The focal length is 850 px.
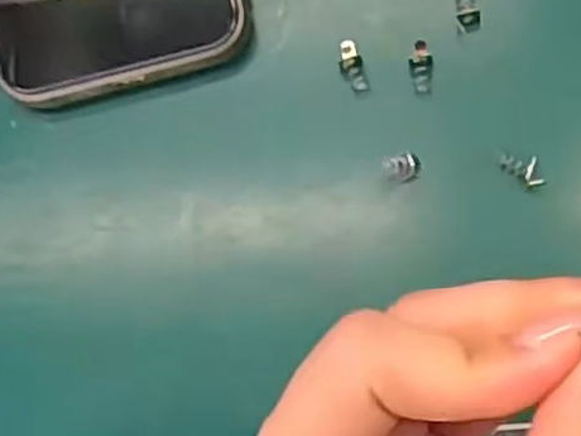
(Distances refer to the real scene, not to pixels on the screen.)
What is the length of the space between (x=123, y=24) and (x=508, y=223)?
13.0 centimetres

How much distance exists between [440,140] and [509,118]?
0.02 meters

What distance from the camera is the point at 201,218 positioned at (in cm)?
26.5

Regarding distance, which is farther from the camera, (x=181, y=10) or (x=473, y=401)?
(x=181, y=10)

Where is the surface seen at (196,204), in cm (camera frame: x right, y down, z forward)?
(-2.8, -0.4, 26.8)

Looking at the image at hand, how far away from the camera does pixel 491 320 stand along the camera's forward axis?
0.520 ft

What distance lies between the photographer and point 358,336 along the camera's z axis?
15.0 cm

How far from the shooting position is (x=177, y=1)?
266mm

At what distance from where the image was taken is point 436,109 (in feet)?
0.84

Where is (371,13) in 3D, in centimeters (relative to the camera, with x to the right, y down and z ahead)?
(2.6, -6.3, 26.5)

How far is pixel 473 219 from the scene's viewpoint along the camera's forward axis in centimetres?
25.5

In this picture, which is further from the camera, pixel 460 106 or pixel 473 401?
pixel 460 106

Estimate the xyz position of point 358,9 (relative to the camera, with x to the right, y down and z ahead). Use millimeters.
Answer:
(21, -64, 266)

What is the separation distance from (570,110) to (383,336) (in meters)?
0.13

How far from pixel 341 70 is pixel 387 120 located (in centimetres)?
2.1

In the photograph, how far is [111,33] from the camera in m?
0.27

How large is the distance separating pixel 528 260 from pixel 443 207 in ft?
0.10

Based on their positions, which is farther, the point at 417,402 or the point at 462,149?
the point at 462,149

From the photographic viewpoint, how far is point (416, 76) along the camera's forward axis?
0.26m

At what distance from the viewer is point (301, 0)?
27.2 centimetres

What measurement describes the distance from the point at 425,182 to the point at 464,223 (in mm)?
17
